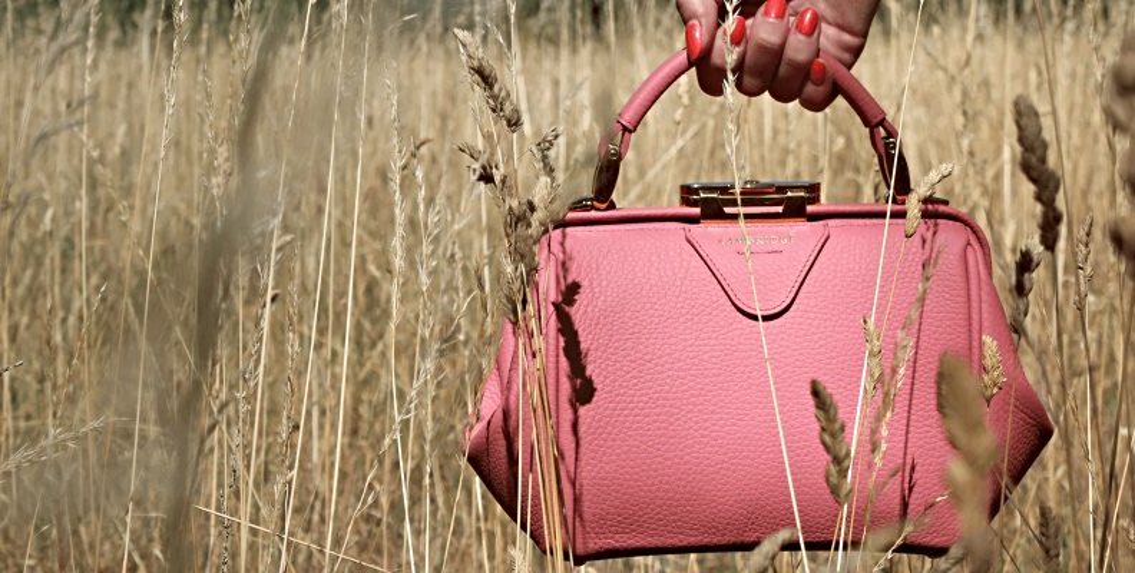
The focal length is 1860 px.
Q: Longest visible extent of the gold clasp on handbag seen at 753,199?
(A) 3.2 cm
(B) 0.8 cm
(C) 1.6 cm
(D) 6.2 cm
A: (D) 6.2 cm
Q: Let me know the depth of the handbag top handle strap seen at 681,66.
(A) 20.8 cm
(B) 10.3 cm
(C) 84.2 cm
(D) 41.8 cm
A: (C) 84.2 cm
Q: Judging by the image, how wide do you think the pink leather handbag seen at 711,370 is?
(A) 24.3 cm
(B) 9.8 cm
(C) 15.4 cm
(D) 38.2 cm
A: (A) 24.3 cm
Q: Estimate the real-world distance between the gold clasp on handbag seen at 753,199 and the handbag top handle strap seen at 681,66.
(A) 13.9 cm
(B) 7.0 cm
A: (B) 7.0 cm
